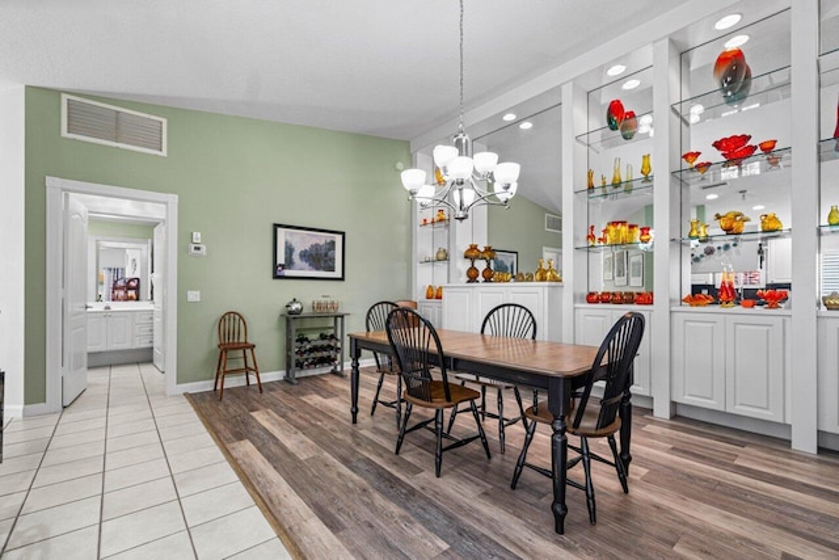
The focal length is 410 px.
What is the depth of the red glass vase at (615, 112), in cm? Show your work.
Edges: (618, 98), (612, 130)
Real size ≈ 30.1 cm
Size in pixels = √((618 - 612)² + (130 - 98)²) = 33 px
Depth = focal length × real size / size in pixels = 410 × 30.1 / 33 = 374.0 cm
